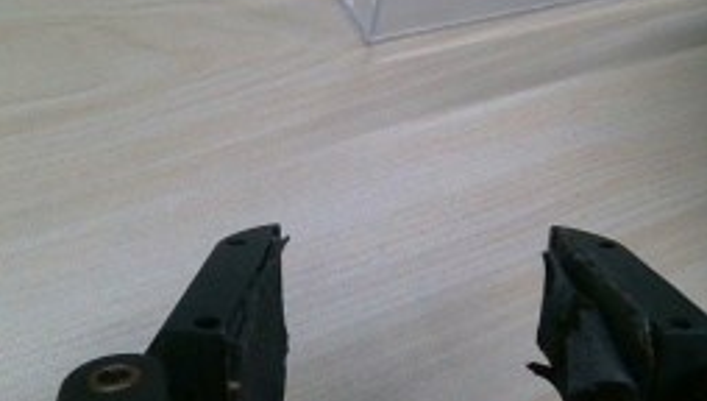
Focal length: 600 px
Looking through the camera, the surface at (157, 215) is about 15 centimeters away.
Looking through the camera, the surface at (421, 360) is about 14 centimeters away.
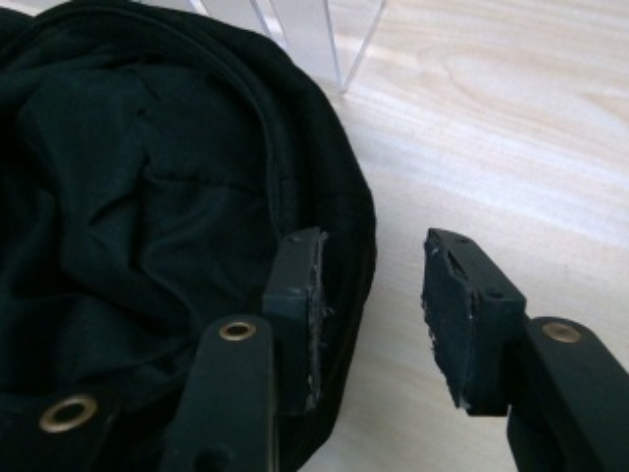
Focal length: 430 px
Looking through the camera, the surface at (138, 93) is about 17 centimeters away.
Looking through the camera, the surface at (464, 172) is about 20 centimeters away.
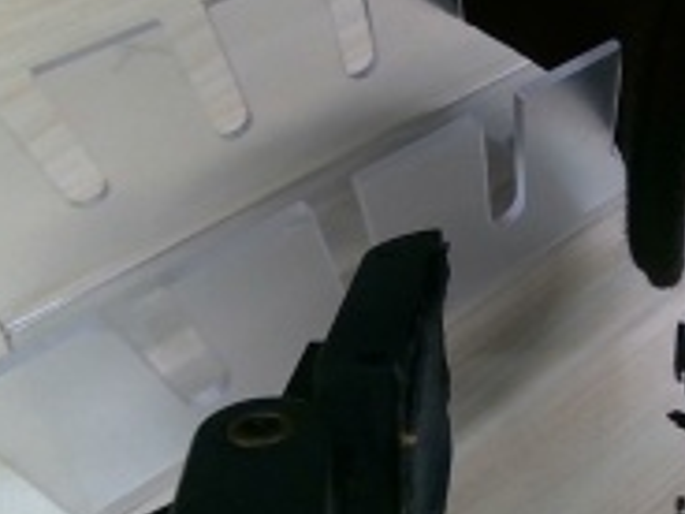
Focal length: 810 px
Looking through the camera, the surface at (13, 173) is about 19 centimeters away.
Looking through the camera, the surface at (128, 419) is about 16 centimeters away.
